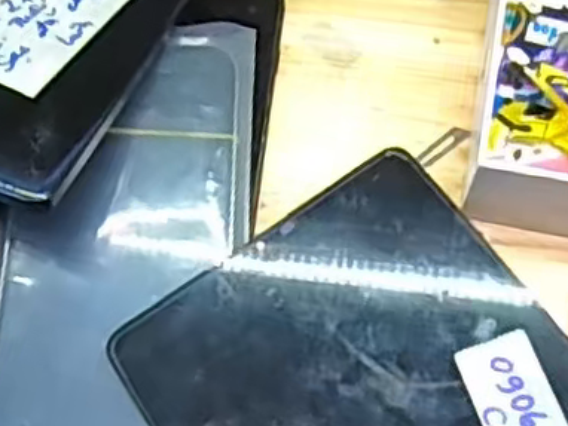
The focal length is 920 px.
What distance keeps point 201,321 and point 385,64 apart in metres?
0.12

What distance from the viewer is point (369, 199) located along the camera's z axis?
312mm

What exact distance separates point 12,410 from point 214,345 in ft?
0.22

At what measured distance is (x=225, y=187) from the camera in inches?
12.47

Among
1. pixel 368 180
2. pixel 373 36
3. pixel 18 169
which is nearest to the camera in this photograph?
pixel 18 169

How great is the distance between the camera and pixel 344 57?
352 millimetres

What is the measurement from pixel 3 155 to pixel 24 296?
0.168ft

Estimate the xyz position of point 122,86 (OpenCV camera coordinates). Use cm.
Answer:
(-5.6, -4.4, 31.3)

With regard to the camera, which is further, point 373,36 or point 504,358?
point 373,36

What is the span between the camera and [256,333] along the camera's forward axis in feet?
0.97

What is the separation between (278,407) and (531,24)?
17.3 cm

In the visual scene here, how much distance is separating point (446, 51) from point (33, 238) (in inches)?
6.64

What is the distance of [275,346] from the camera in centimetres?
29.6

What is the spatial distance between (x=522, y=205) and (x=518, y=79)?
0.05 meters

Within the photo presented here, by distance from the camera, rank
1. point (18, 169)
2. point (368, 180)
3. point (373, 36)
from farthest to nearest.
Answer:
point (373, 36) → point (368, 180) → point (18, 169)

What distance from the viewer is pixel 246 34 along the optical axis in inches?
13.39

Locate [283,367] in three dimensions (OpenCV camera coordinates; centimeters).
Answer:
(-0.1, 4.8, 29.3)

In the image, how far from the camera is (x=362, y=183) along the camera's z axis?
314 millimetres

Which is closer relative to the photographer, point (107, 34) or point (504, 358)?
point (504, 358)

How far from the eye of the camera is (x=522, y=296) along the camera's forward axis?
30.2 centimetres

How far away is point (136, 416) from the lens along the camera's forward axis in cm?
28.9

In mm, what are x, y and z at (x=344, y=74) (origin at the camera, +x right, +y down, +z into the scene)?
(23, -53, 350)
